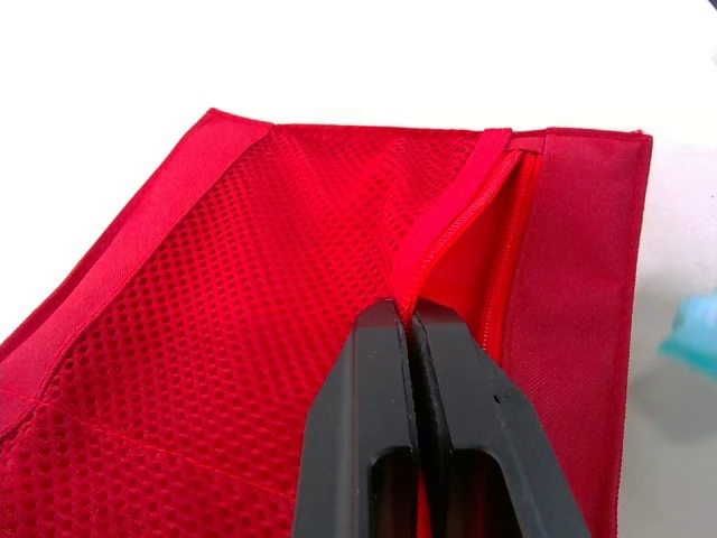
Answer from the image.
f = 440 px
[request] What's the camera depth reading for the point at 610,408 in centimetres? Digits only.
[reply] 9.7
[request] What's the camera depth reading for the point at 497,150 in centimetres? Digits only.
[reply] 12.8
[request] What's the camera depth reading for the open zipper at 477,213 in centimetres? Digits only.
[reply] 10.7
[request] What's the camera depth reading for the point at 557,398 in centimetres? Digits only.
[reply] 9.6
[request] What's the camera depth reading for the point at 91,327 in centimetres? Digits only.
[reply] 12.0
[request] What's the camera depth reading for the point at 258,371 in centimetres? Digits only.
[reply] 10.9
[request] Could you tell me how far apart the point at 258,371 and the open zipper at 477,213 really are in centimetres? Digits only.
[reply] 6.6
